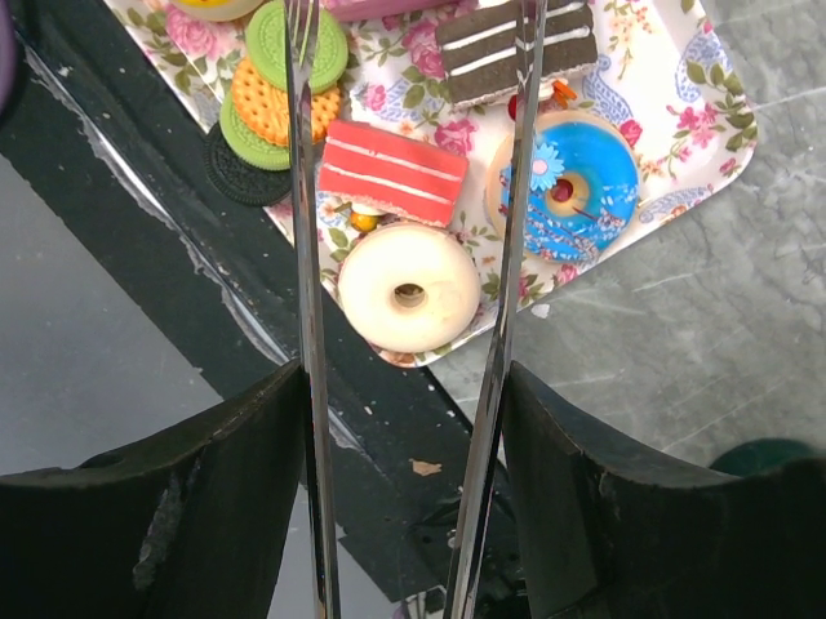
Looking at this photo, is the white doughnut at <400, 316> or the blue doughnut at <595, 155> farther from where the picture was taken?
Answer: As for the white doughnut at <400, 316> and the blue doughnut at <595, 155>, the farther away is the white doughnut.
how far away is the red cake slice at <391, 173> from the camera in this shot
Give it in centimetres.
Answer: The estimated depth of the red cake slice at <391, 173> from the camera is 23.4 centimetres.
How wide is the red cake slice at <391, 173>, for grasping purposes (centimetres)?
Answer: To fit around the red cake slice at <391, 173>, the fingers should spread 3.4 centimetres.
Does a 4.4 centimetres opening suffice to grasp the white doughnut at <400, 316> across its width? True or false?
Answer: False
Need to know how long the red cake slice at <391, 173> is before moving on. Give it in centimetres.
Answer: The true length of the red cake slice at <391, 173>, not its pixel size, is 6.5 centimetres.
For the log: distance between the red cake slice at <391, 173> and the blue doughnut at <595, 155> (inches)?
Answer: The red cake slice at <391, 173> and the blue doughnut at <595, 155> sit about 3.6 inches from each other.
